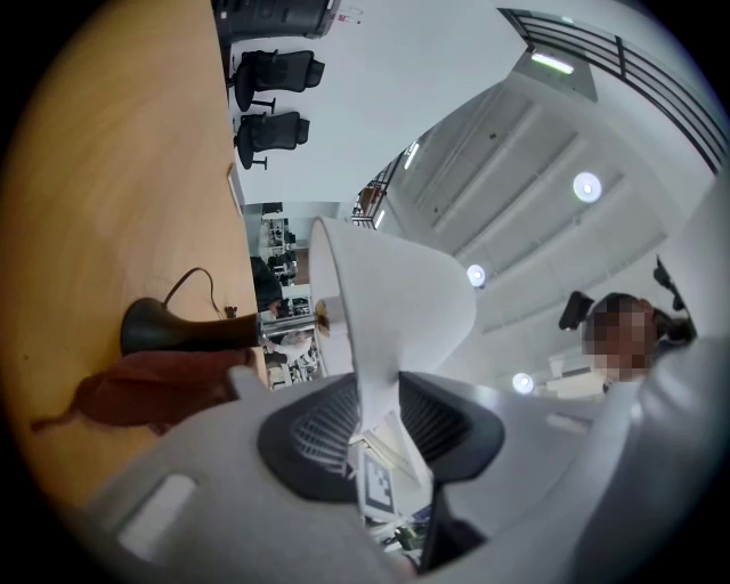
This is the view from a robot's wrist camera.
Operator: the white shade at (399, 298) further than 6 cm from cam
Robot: yes
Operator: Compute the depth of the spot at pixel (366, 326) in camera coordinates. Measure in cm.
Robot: 10.0
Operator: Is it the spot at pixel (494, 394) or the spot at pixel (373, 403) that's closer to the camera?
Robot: spot at pixel (494, 394)
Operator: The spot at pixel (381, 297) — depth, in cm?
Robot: 10.8
